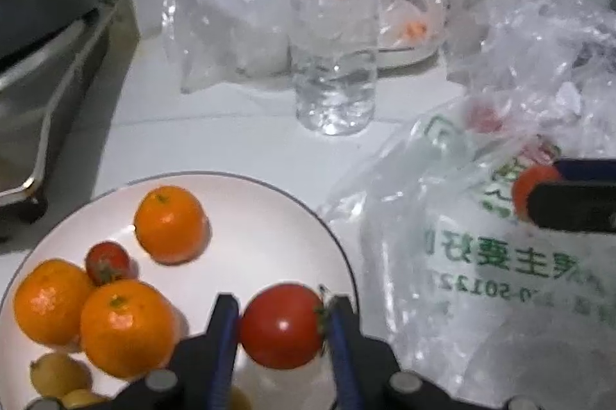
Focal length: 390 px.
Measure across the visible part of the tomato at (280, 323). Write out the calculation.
Physical span ~ 2.6 cm
Edges: (280, 369), (281, 283)
Apparent span = sqrt((281 - 280)**2 + (369 - 283)**2) = 86 px
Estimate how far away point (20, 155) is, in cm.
19.3
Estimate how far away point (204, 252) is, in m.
0.213
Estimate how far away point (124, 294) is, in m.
0.148
